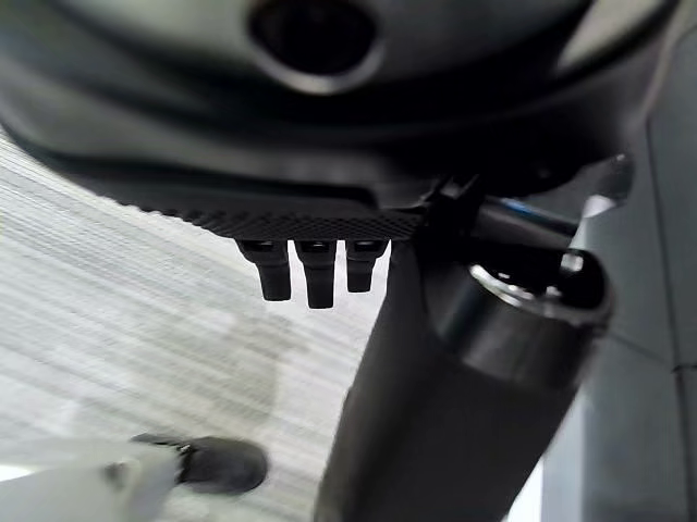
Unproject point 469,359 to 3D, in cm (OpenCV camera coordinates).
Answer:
(2.3, 1.9, 7.3)

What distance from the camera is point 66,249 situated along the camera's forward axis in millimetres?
494

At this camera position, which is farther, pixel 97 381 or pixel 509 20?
pixel 97 381

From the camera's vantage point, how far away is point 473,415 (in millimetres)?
79

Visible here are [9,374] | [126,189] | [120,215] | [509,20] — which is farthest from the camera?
[120,215]

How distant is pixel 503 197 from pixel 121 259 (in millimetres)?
603

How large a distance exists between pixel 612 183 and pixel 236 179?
3.00 inches

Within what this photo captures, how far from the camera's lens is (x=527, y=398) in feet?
0.24

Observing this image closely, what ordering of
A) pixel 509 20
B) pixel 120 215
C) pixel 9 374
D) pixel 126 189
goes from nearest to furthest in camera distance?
pixel 509 20
pixel 126 189
pixel 9 374
pixel 120 215

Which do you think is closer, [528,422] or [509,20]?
[509,20]

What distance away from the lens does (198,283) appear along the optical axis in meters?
0.54

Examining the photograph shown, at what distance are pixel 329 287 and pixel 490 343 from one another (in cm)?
11.9

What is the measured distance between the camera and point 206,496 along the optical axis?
1.547 feet

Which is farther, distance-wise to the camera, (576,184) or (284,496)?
(284,496)

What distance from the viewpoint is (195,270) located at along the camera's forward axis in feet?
1.78

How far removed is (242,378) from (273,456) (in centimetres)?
12.7

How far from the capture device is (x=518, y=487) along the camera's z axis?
0.08 metres

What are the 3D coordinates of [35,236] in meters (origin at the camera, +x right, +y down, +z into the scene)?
(-0.487, -0.054, 0.486)

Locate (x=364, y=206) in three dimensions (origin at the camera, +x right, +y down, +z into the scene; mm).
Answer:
(0, -14, 71)

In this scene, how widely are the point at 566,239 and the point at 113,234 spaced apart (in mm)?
628

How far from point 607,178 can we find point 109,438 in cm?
61.2

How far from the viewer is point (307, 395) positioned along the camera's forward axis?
54.6 cm

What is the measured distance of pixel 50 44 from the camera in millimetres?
42
